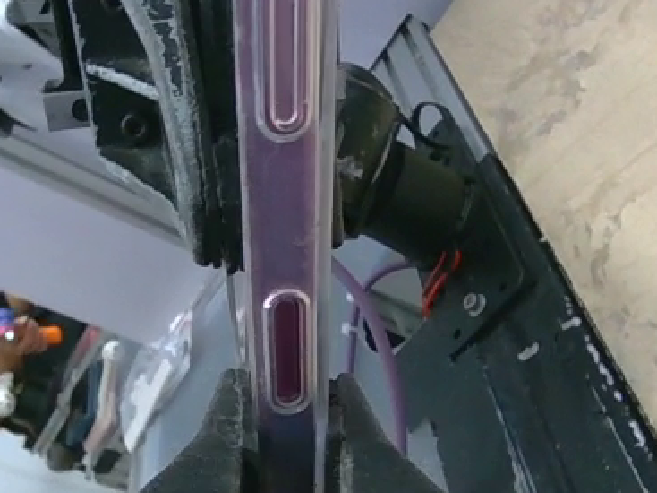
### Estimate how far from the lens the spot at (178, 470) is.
9.3 cm

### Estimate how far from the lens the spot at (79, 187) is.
77.8 cm

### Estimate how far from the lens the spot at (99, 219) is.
85.2 cm

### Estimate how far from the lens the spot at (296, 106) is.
8.3 cm

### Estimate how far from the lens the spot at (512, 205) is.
47.7 cm

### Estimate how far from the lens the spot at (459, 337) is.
45.4 cm

